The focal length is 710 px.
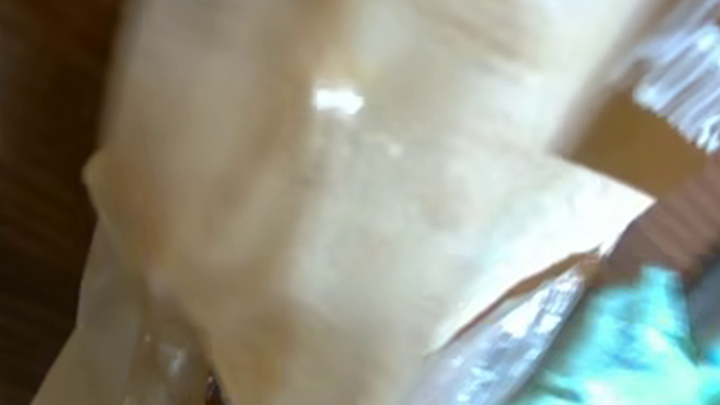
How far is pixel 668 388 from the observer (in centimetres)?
24.8

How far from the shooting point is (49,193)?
0.420 feet

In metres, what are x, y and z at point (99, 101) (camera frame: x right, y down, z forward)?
(-0.048, -0.018, 0.126)

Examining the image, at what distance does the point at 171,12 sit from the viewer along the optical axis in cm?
9.1

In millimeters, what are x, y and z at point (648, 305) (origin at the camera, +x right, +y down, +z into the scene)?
(90, 33, 233)

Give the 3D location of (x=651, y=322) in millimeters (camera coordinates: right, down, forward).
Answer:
(91, 38, 233)

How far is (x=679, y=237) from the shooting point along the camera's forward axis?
281 millimetres

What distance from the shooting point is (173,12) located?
0.298ft

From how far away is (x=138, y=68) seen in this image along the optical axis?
0.298 ft

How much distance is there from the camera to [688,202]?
0.895 ft

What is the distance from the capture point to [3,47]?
11.3 centimetres

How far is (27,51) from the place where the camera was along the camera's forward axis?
0.379ft
